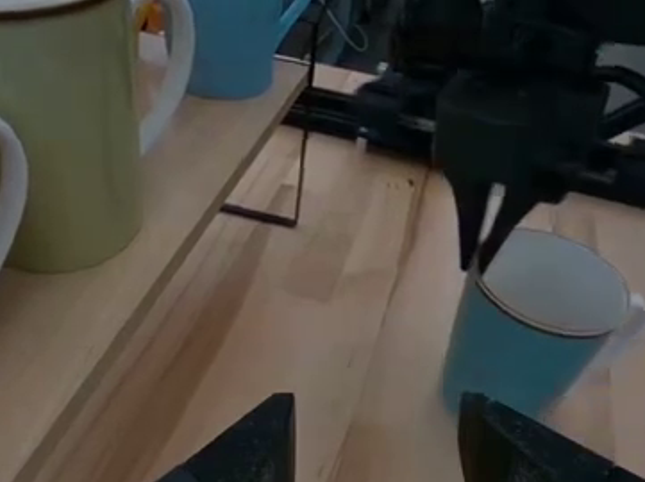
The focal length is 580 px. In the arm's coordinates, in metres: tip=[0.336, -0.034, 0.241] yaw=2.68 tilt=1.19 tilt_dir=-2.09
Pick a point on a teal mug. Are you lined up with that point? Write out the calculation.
Teal mug: at (527, 336)
Going straight down, the gripper lands: below the picture
Offset right in the picture ≈ 0.117 m
Offset up in the picture ≈ 0.169 m
Picture right, in the arm's axes = (cos(yaw), sin(yaw)) = (cos(2.68), sin(2.68)) = (-0.895, 0.445)
Picture up, in the arm's axes = (-sin(yaw), cos(yaw)) = (-0.445, -0.895)
Move = offset right × picture right + offset up × picture up = 0.117 × (-0.895, 0.445) + 0.169 × (-0.445, -0.895) = (-0.180, -0.099) m
New position = tip + move = (0.336, -0.034) + (-0.180, -0.099) = (0.156, -0.133) m
Distance to move = √((-0.180)² + (-0.099)²) = 0.205 m
Lined up (within 0.02 m)? 0.205 ≥ 0.02, so no
